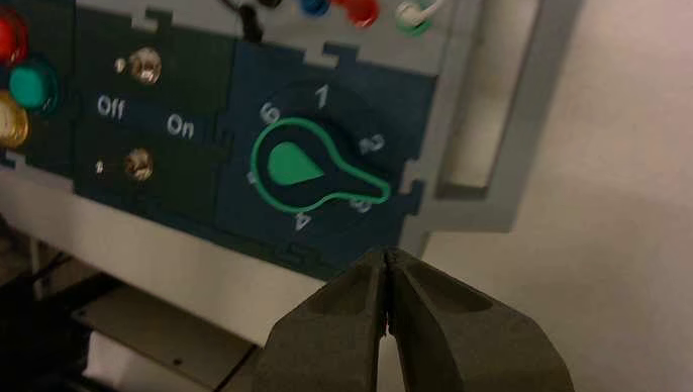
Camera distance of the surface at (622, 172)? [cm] Approximately 24.3 cm.
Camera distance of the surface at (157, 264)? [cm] Approximately 36.6 cm.
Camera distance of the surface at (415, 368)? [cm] Approximately 10.6 cm.
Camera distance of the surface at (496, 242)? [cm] Approximately 27.4 cm.
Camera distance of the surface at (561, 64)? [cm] Approximately 16.5 cm.
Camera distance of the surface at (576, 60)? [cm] Approximately 23.7 cm.
